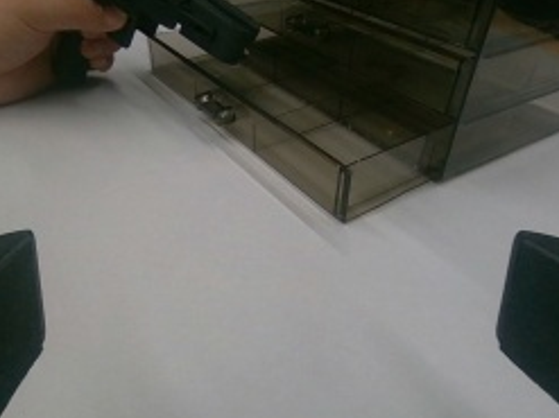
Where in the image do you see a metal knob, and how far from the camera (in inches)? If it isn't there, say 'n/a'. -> 213,105, 11.9 inches
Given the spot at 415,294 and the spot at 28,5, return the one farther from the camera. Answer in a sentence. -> For the spot at 415,294 versus the spot at 28,5, the deeper object is the spot at 28,5.
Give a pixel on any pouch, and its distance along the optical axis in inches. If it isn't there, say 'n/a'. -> n/a
